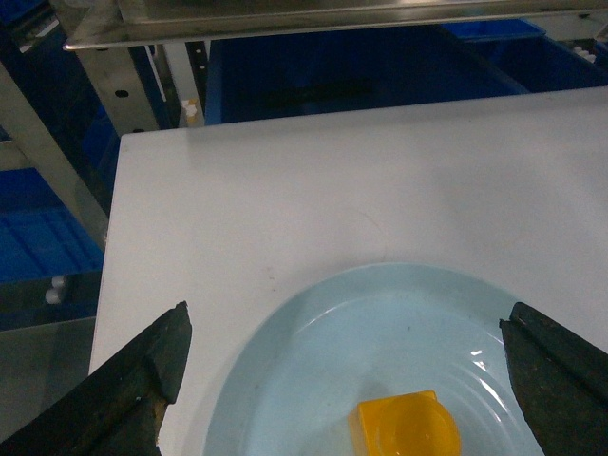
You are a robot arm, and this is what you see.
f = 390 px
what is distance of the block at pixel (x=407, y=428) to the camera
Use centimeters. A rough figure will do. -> About 12 cm
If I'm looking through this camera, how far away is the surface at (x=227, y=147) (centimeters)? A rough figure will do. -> About 29 cm
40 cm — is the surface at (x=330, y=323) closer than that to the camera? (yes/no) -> Yes
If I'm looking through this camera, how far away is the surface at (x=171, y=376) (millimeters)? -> About 89 mm
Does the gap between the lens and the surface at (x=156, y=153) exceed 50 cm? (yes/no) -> No
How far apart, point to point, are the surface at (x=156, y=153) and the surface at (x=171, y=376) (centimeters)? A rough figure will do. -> About 23 cm
